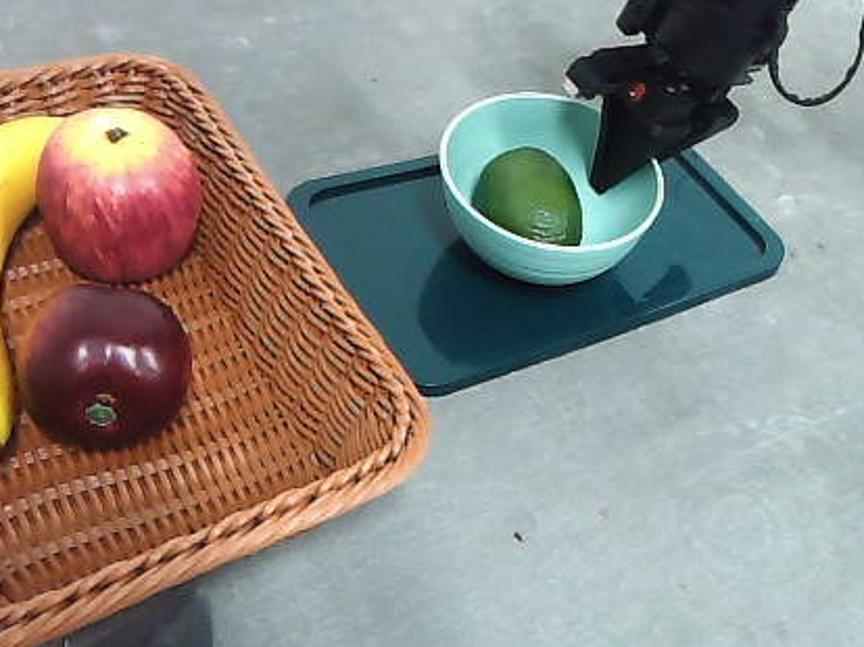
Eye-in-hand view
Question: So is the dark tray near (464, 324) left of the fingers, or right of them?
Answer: left

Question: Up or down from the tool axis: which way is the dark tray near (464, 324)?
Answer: down

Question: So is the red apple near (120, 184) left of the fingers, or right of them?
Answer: left

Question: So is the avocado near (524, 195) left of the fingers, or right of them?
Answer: left

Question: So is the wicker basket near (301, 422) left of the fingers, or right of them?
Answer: left

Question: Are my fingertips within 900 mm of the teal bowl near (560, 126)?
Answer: Yes.

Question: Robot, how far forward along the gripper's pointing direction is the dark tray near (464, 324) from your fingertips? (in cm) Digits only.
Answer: 36.6

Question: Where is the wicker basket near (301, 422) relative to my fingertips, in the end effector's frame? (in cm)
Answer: left by 11.7, down by 9.5, forward by 28.7

